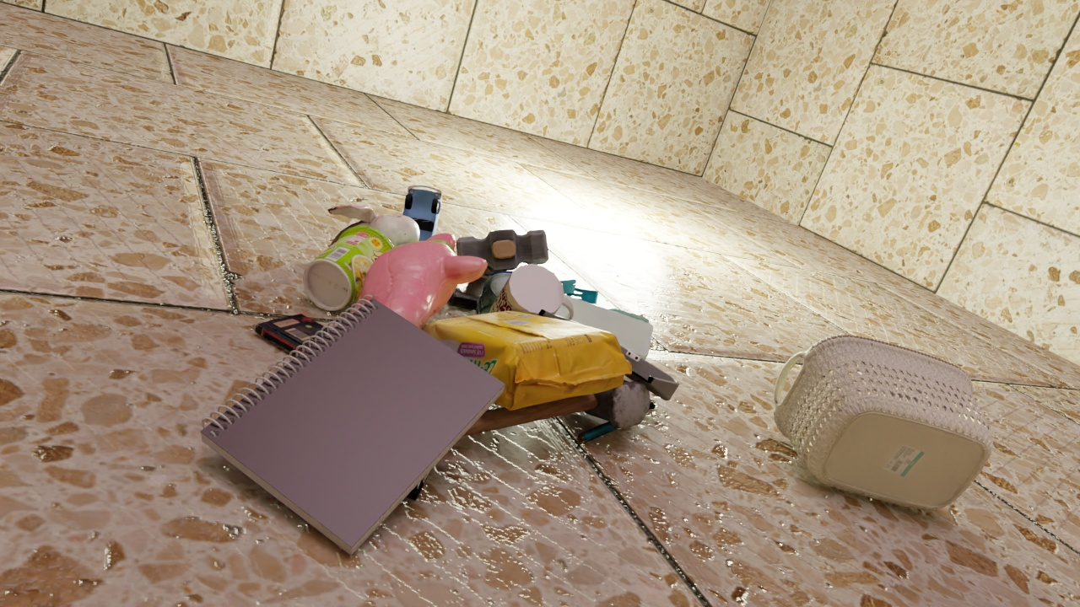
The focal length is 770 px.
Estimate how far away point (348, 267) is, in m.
0.97
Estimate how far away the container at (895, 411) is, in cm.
98.8
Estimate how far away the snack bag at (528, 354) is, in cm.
86.6
